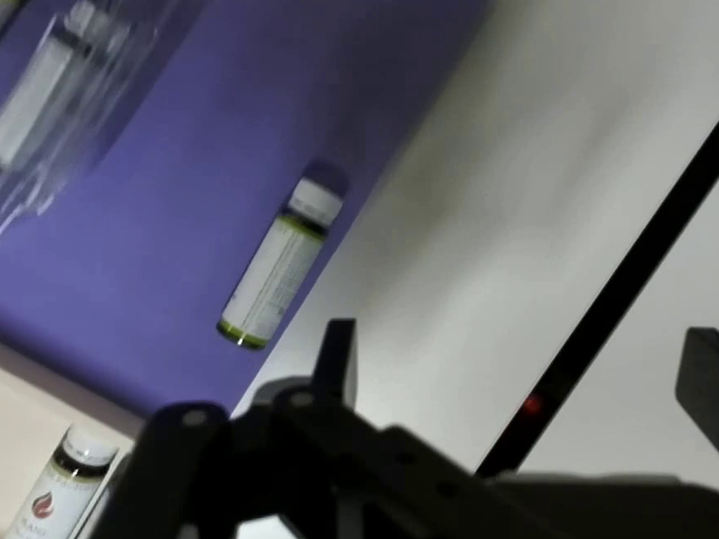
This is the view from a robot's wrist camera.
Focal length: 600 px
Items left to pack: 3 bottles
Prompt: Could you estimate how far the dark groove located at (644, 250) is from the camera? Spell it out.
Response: twenty-nine centimetres

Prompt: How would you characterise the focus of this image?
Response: Somewhat soft and slightly blurry.

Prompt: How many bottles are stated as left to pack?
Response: 3 bottles.

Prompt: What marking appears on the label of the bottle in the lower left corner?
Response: The label bears a red, flame-like or droplet-like emblem.

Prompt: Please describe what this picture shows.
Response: A small white-capped bottle with a pale label lies on a purple surface beside a whitish surface, with another bottle at the lower left, a clear plastic item at the upper left and dark gripper parts in the foreground.

